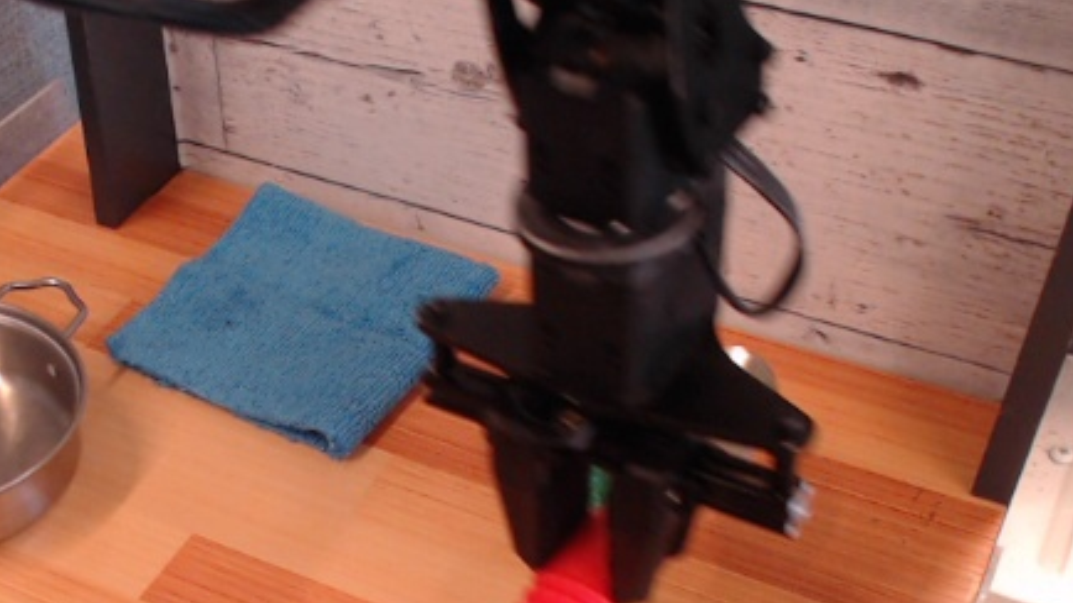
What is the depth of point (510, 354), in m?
0.36
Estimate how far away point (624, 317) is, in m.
0.33
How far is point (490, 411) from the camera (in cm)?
36.9
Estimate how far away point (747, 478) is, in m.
0.35
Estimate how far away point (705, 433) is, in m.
0.35
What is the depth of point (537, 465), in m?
0.37
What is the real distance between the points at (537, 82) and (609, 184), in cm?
2.5
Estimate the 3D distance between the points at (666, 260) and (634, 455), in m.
0.05
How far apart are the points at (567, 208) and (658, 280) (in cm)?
2.7
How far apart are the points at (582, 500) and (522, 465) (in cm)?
3.8
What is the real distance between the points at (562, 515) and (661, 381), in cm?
6.0
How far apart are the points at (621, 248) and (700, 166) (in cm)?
2.3
